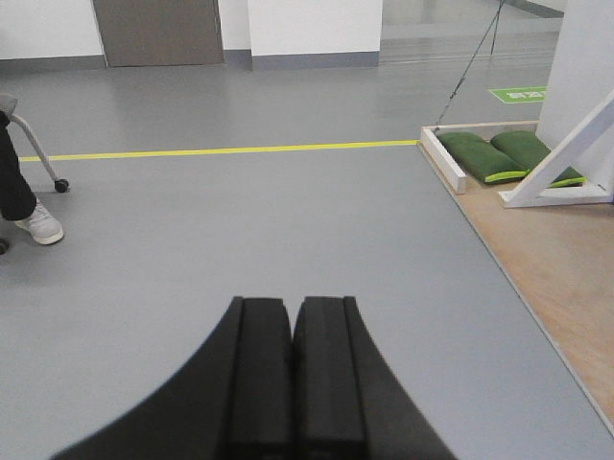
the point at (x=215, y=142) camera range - 8 ft
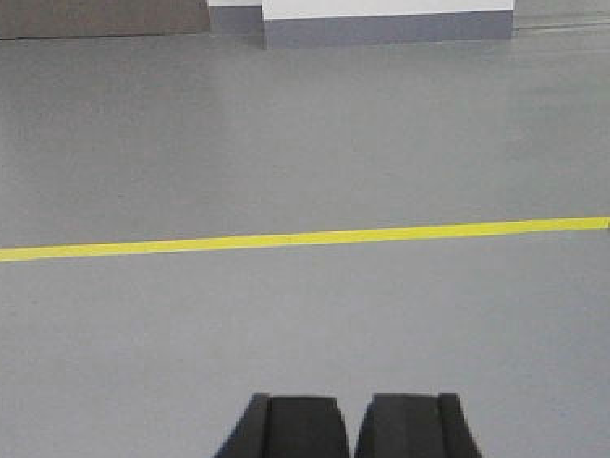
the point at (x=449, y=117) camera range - 8 ft
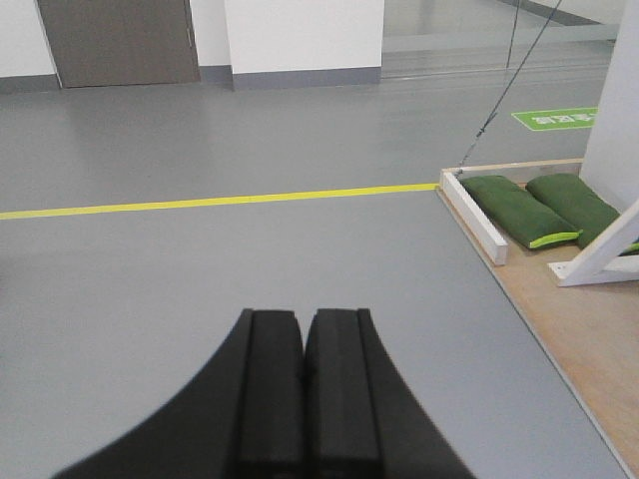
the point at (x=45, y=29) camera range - 10 ft
